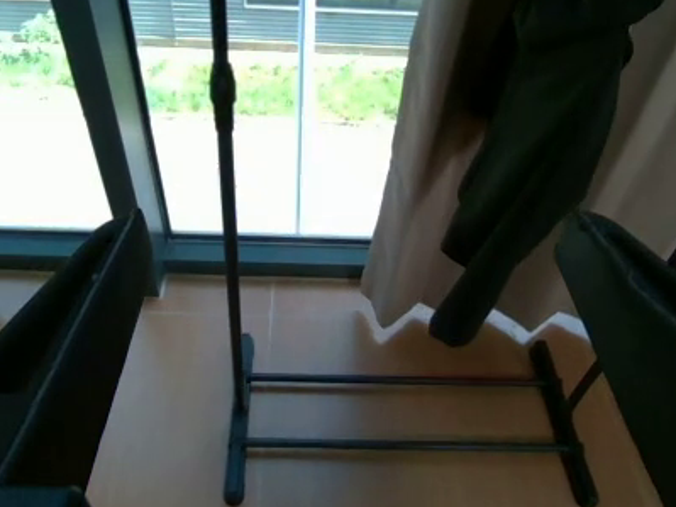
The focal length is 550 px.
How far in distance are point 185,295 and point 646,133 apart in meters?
1.171

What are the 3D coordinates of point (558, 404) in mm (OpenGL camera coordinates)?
(549, -376, -1386)

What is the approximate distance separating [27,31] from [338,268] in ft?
3.175

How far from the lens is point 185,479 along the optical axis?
117.5cm

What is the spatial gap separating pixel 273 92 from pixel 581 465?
3.744ft

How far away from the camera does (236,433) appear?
1233 mm

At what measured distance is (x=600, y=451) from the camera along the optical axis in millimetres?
1329

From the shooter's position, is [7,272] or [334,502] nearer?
[334,502]

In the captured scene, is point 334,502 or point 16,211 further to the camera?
point 16,211

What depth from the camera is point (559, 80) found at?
0.634 meters

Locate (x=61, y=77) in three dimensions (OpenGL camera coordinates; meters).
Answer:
(-0.667, 0.426, -1.292)

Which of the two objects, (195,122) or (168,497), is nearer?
(168,497)

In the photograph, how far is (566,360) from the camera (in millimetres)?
1501

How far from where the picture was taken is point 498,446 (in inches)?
51.00

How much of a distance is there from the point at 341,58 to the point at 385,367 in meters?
0.773

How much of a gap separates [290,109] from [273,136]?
3.56 inches

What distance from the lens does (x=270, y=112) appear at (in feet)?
4.514

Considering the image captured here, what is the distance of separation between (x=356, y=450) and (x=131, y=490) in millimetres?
498

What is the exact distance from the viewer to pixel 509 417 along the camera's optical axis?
4.472 feet

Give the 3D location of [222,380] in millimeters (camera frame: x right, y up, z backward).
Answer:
(-286, -315, -1352)

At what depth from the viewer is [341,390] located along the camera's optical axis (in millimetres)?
1370
